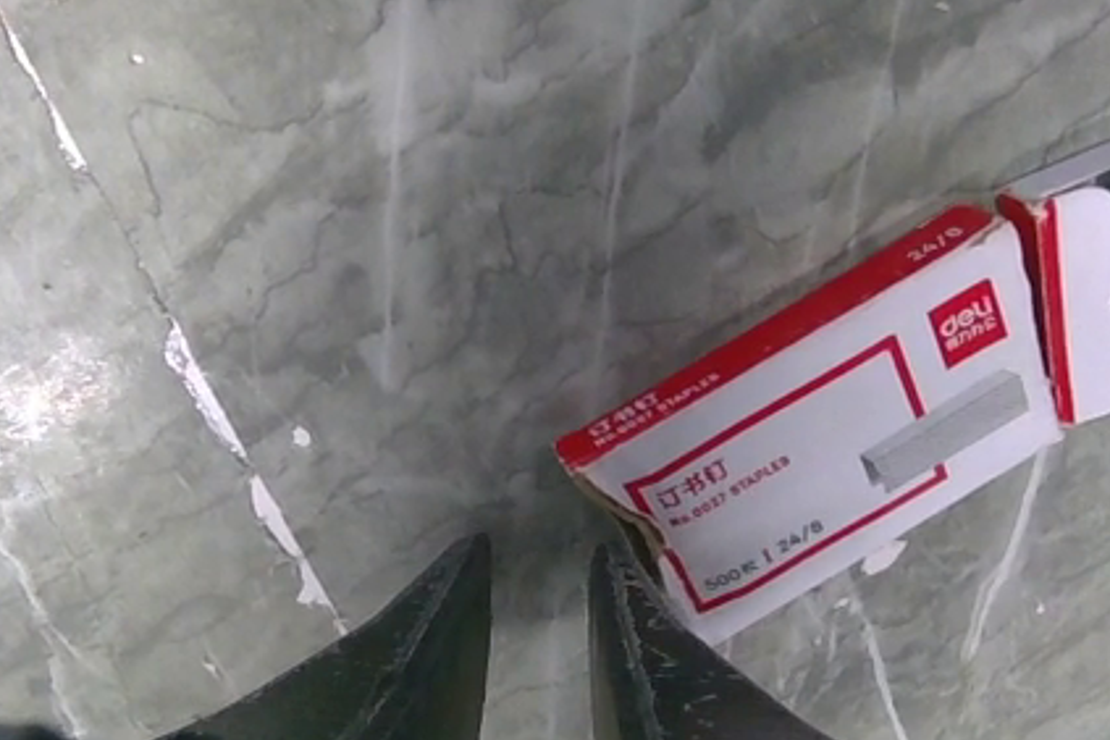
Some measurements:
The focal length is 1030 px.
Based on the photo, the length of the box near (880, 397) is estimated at 6.3 cm.
